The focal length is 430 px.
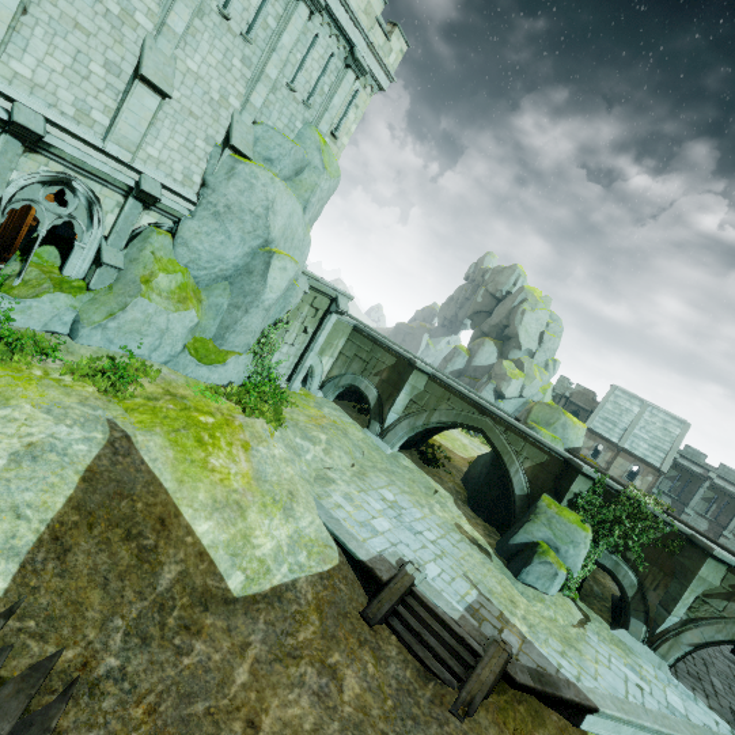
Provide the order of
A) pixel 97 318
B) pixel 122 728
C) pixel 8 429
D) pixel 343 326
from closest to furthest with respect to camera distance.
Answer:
pixel 122 728 < pixel 8 429 < pixel 97 318 < pixel 343 326

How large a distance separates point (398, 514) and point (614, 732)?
29.0 ft

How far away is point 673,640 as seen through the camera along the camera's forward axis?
1636 centimetres

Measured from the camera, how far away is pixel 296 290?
17.9 meters

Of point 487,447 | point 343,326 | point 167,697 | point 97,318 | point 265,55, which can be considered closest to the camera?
point 167,697

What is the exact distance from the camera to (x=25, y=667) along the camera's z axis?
6.79 m

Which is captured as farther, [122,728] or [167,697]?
[167,697]

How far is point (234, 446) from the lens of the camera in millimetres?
13353

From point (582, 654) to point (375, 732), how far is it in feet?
29.4

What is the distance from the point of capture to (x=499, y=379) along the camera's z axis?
49.7m

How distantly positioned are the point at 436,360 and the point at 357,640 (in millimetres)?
67467

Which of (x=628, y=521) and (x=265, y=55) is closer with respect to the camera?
(x=265, y=55)

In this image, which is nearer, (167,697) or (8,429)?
(167,697)

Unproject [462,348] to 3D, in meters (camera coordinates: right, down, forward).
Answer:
(12.49, -2.52, 55.72)

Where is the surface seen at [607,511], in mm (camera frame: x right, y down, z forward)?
(10177, 6051, 17992)

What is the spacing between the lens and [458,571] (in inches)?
597

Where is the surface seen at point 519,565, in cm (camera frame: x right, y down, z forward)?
(605, 780, 1712)

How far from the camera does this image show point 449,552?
53.1ft

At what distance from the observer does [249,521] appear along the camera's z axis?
11775mm

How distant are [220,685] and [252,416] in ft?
26.7

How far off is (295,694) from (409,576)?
4781 millimetres

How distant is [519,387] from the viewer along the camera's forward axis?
49.8 metres

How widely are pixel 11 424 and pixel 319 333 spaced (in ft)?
48.5
